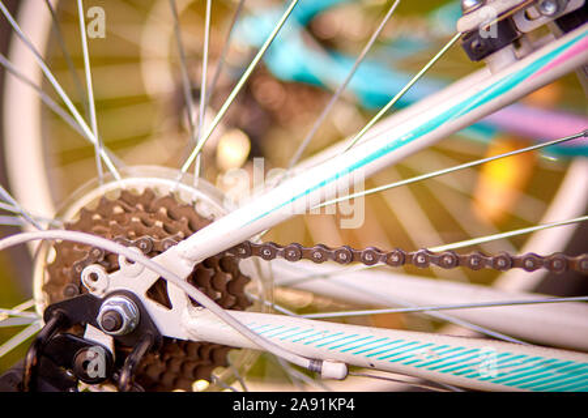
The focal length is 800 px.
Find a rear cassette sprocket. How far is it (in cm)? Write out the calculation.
Position in the image: (153, 239)
Edge pixels: (98, 203), (216, 365)
Size in pixels = √((216 - 98)² + (365 - 203)²) = 200 px
Actual size ≈ 10.4 cm
Distance from the camera = focal length × actual size / size in pixels = 800 × 10.4 / 200 = 41.6 cm
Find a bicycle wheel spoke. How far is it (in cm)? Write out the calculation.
Position in the image: (454, 170)
Edge pixels: (315, 207), (587, 133)
Size in pixels = √((587 - 315)² + (207 - 133)²) = 282 px
Actual size ≈ 13.8 cm
Distance from the camera = focal length × actual size / size in pixels = 800 × 13.8 / 282 = 39.1 cm
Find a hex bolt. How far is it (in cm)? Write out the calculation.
Position in the image: (118, 316)
Edge pixels: (98, 321), (137, 310)
Size in pixels = √((137 - 98)² + (321 - 310)²) = 41 px
Actual size ≈ 2.0 cm
Distance from the camera = focal length × actual size / size in pixels = 800 × 2.0 / 41 = 39.0 cm
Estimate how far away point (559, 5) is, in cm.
33.6
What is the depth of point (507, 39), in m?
0.344
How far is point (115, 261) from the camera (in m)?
0.402
